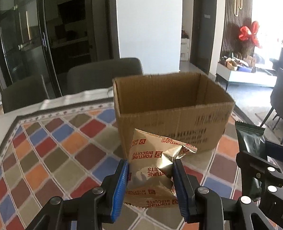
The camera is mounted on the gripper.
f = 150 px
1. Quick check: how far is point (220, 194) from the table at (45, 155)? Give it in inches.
18.2in
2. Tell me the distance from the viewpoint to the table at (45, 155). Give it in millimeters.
344mm
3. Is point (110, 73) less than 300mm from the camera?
no
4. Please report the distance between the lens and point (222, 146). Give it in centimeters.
34.2cm
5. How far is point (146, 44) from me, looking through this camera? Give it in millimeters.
1248mm
